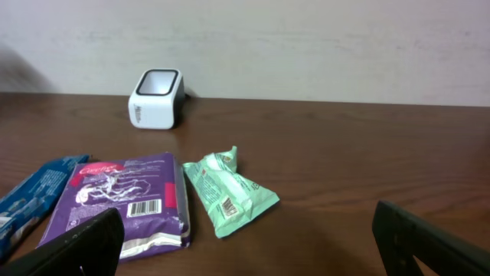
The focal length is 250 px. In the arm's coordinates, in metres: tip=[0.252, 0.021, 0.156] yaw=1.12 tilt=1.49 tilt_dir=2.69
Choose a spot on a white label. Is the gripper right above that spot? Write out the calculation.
White label: at (148, 207)
Where the gripper would land: below the image
Offset right in the image ≈ -0.093 m
Offset up in the image ≈ 0.113 m
Image right, in the arm's axes = (cos(yaw), sin(yaw)) = (cos(1.12), sin(1.12)) = (0.436, 0.900)
Image up, in the arm's axes = (-sin(yaw), cos(yaw)) = (-0.900, 0.436)
Move = offset right × image right + offset up × image up = -0.093 × (0.436, 0.900) + 0.113 × (-0.900, 0.436) = (-0.142, -0.034) m
Goal = tip + move = (0.252, 0.021) + (-0.142, -0.034) = (0.110, -0.013) m
Distance to move = √((-0.142)² + (-0.034)²) = 0.146 m
Lined up (within 0.02 m)? 0.146 ≥ 0.02, so no
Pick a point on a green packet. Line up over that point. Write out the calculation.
Green packet: at (235, 199)
Where the gripper would land: below the image
Offset right in the image ≈ -0.011 m
Offset up in the image ≈ 0.148 m
Image right, in the arm's axes = (cos(yaw), sin(yaw)) = (cos(1.12), sin(1.12)) = (0.436, 0.900)
Image up, in the arm's axes = (-sin(yaw), cos(yaw)) = (-0.900, 0.436)
Move = offset right × image right + offset up × image up = -0.011 × (0.436, 0.900) + 0.148 × (-0.900, 0.436) = (-0.138, 0.055) m
Goal = tip + move = (0.252, 0.021) + (-0.138, 0.055) = (0.114, 0.076) m
Distance to move = √((-0.138)² + 0.055²) = 0.149 m
Lined up already (within 0.02 m)? 0.149 ≥ 0.02, so no
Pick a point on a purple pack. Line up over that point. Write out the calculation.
Purple pack: at (136, 185)
Where the gripper would land: below the image
Offset right in the image ≈ -0.116 m
Offset up in the image ≈ 0.141 m
Image right, in the arm's axes = (cos(yaw), sin(yaw)) = (cos(1.12), sin(1.12)) = (0.436, 0.900)
Image up, in the arm's axes = (-sin(yaw), cos(yaw)) = (-0.900, 0.436)
Move = offset right × image right + offset up × image up = -0.116 × (0.436, 0.900) + 0.141 × (-0.900, 0.436) = (-0.177, -0.043) m
Goal = tip + move = (0.252, 0.021) + (-0.177, -0.043) = (0.075, -0.022) m
Distance to move = √((-0.177)² + (-0.043)²) = 0.182 m
Lined up already (within 0.02 m)? 0.182 ≥ 0.02, so no
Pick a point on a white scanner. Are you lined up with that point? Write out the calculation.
White scanner: at (157, 98)
Where the gripper would land: below the image
Offset right in the image ≈ -0.161 m
Offset up in the image ≈ 0.371 m
Image right, in the arm's axes = (cos(yaw), sin(yaw)) = (cos(1.12), sin(1.12)) = (0.436, 0.900)
Image up, in the arm's axes = (-sin(yaw), cos(yaw)) = (-0.900, 0.436)
Move = offset right × image right + offset up × image up = -0.161 × (0.436, 0.900) + 0.371 × (-0.900, 0.436) = (-0.404, 0.017) m
Goal = tip + move = (0.252, 0.021) + (-0.404, 0.017) = (-0.152, 0.038) m
Distance to move = √((-0.404)² + 0.017²) = 0.404 m
Lined up (within 0.02 m)? 0.404 ≥ 0.02, so no
